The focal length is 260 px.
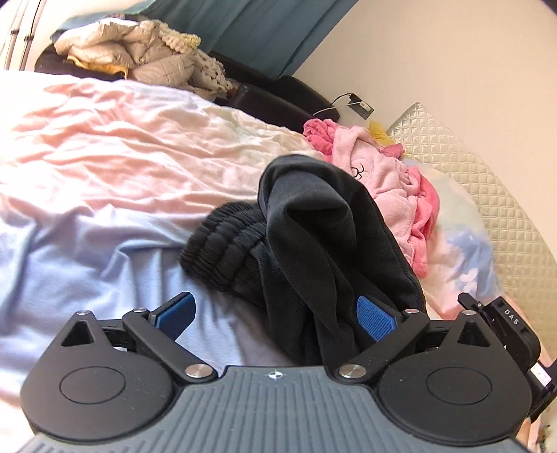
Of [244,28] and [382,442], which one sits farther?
[244,28]

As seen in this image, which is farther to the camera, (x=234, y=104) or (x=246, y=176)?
(x=234, y=104)

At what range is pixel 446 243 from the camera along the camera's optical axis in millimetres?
570

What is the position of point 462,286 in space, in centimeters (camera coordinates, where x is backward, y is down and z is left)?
(-51.5, 13.1, -46.1)

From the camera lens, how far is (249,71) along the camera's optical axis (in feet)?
4.749

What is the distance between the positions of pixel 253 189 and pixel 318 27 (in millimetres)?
1770

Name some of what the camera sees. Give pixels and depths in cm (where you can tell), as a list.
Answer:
- pink robe (393, 188): 56.3 cm
- padded headboard (470, 167): 86.9 cm
- black garment (324, 251)
- bed sheet (104, 167): 18.4 cm

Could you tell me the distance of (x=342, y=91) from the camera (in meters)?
1.405

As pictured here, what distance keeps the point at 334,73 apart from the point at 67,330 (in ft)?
5.906

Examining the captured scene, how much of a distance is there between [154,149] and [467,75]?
4.801ft

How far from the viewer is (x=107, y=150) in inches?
7.84

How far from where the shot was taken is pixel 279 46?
1.422m

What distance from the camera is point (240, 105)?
3.116 ft

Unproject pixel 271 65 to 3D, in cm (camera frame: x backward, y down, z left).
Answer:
(-153.3, -115.3, 2.8)

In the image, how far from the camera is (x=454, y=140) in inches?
36.47

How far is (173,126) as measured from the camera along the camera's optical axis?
306 mm

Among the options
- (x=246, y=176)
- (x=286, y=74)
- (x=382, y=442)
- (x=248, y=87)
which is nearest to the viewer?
(x=382, y=442)

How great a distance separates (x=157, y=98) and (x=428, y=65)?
141.7 centimetres
